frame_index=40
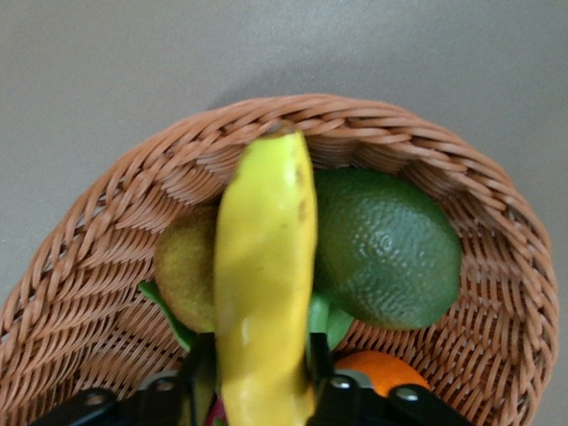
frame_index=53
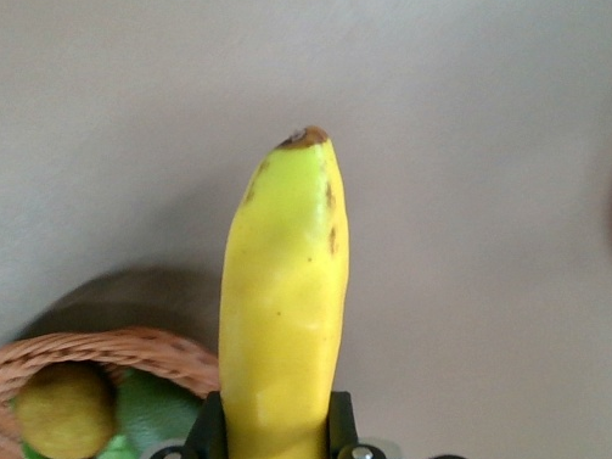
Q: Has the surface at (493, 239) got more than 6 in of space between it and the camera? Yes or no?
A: yes
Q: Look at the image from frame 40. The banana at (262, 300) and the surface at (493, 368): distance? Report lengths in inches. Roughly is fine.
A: 6
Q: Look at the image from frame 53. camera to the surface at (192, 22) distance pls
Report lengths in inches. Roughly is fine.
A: 11
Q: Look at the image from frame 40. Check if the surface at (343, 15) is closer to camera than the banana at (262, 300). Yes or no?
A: no
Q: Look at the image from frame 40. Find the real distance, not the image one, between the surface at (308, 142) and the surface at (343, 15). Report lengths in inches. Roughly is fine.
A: 4
